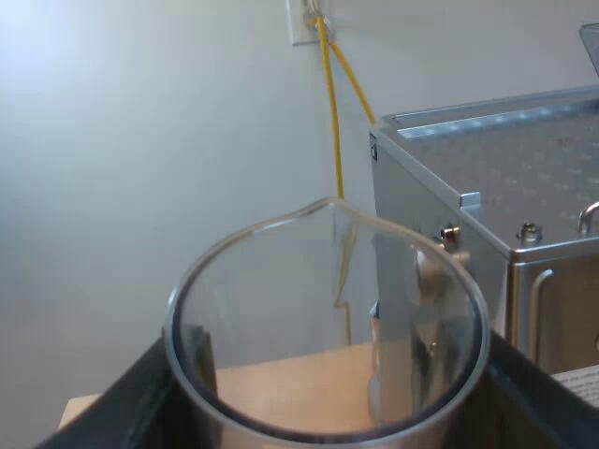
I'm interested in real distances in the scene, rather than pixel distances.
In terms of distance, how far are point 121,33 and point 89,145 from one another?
21.6 cm

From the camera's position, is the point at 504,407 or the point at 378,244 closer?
the point at 504,407

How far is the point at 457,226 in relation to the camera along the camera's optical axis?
29.0cm

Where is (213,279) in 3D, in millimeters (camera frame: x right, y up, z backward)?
(-17, -7, -103)

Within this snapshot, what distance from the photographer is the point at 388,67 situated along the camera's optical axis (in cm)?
109.6

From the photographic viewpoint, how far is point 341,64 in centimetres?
107.8

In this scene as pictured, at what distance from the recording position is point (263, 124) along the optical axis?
1105 millimetres

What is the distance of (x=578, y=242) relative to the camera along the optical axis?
9.20 inches

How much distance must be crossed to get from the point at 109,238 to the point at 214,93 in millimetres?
357

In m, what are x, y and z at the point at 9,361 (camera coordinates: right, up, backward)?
(-0.620, -0.257, -1.196)

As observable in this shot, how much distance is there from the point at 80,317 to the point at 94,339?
0.055 meters

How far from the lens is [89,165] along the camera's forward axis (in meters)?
1.095

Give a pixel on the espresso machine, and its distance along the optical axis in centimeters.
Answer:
(487, 187), 30.1 centimeters

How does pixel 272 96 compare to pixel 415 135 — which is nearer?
pixel 415 135

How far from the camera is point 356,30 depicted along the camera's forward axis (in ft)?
3.537

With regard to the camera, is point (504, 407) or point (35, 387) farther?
point (35, 387)

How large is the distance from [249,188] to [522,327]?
0.920 m

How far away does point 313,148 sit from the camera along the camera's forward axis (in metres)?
1.127

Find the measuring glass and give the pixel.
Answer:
(328, 281)
